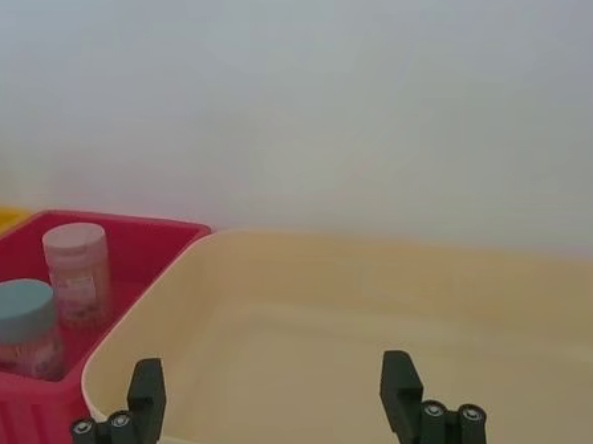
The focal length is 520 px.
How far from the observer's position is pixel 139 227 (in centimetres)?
47.3

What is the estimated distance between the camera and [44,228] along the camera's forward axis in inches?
18.96

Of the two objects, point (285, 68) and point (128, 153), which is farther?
point (128, 153)

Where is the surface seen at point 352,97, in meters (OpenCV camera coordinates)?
(0.041, -0.094, 0.406)

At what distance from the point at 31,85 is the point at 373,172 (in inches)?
12.34

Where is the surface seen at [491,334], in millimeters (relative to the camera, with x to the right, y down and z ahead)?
(152, 89, 420)

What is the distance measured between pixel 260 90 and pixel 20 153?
25.4 centimetres

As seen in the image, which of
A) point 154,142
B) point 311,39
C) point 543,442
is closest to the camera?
point 543,442

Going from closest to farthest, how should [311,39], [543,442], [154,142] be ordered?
[543,442], [311,39], [154,142]

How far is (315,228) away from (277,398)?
155 millimetres

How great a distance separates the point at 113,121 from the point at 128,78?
0.140 ft

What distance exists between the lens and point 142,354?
0.311 metres

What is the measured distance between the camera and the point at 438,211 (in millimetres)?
427

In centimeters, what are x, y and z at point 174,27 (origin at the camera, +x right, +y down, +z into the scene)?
(-9.5, -15.1, 40.6)

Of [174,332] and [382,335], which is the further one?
[382,335]

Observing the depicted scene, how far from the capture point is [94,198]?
0.494 meters

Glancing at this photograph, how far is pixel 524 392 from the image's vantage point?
37.0cm

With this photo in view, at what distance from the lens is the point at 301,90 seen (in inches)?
16.22

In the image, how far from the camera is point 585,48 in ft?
1.229

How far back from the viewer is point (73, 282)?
40.0 cm

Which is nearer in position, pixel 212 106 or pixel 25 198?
pixel 212 106

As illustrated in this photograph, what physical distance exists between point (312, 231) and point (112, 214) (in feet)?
0.645

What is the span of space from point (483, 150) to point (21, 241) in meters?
0.396
